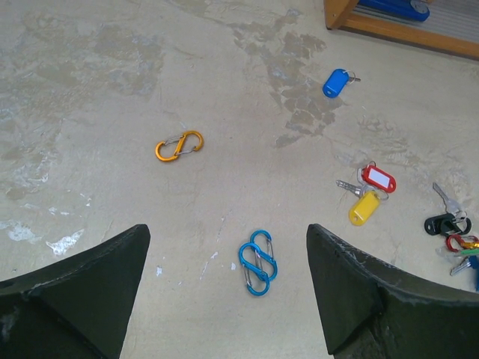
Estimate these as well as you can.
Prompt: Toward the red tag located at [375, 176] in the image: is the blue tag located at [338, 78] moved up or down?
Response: down

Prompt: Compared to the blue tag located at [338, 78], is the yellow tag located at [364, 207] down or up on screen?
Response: down

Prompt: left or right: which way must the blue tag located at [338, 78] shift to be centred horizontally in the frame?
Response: left

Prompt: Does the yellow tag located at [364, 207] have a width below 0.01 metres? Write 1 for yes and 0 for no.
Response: 0

